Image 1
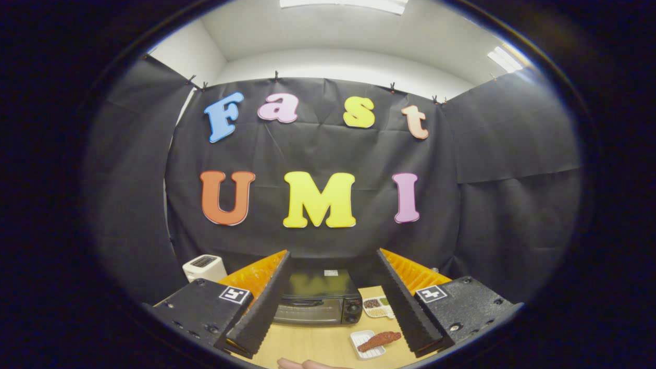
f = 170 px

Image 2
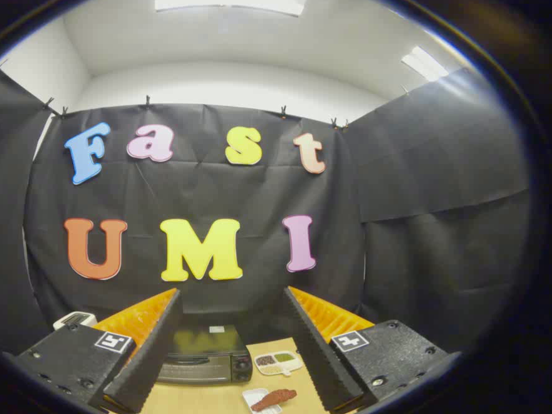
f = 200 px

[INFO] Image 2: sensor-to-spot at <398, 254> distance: 88cm
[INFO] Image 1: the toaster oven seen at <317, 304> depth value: 33cm
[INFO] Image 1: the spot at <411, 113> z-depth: 94cm
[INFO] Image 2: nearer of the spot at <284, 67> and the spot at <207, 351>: the spot at <207, 351>
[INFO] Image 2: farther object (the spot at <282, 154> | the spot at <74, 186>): the spot at <282, 154>
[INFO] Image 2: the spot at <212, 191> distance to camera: 86cm
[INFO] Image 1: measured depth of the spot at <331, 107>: 87cm
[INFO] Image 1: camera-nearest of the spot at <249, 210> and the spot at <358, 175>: the spot at <249, 210>
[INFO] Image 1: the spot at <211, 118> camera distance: 75cm
